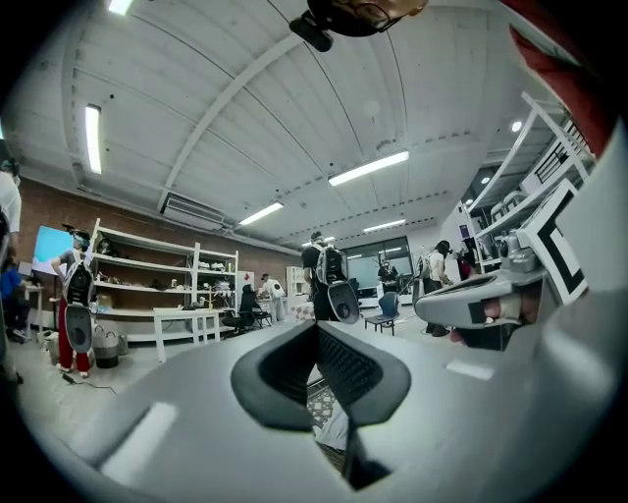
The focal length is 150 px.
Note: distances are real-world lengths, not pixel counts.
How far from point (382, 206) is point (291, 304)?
4.767 meters

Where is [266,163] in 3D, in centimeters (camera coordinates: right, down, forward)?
(-74.0, -135.1, 211.1)

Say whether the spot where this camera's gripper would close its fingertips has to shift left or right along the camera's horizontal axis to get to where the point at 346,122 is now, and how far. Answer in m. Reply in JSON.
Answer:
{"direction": "right", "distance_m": 0.428}

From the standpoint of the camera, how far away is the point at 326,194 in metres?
3.069

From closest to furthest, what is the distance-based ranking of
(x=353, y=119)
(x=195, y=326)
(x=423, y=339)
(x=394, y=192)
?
(x=353, y=119), (x=423, y=339), (x=195, y=326), (x=394, y=192)

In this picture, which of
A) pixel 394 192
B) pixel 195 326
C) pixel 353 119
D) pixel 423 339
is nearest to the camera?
pixel 353 119

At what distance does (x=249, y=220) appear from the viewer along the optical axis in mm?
3060

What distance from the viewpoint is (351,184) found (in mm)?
2785

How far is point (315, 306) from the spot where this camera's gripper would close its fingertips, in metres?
1.671

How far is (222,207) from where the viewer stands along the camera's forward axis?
306.5cm

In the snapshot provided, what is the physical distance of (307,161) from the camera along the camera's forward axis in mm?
2168

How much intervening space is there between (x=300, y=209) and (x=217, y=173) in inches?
80.35

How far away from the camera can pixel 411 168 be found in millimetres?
2279

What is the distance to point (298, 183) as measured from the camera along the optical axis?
8.754 ft

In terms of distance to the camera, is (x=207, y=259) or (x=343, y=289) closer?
(x=343, y=289)

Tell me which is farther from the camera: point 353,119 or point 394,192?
point 394,192

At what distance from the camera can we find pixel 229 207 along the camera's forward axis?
122.64 inches

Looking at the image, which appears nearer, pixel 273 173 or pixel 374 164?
pixel 374 164

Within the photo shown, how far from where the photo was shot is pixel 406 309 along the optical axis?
396.4 centimetres

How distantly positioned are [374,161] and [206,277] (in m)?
4.009

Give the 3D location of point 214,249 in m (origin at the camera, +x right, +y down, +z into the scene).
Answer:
(-2.632, 0.028, 3.520)

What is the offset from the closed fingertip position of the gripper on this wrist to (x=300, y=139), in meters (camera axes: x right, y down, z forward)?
(-0.173, -1.551, 1.640)

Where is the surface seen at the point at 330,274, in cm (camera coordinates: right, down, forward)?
(19.9, 30.4, 165.8)

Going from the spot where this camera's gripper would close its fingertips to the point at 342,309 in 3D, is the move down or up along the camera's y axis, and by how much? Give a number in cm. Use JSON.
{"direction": "down", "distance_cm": 63.8}

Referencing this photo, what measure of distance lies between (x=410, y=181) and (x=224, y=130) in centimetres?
344.4

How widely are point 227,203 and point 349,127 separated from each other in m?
2.842

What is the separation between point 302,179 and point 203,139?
1.718 metres
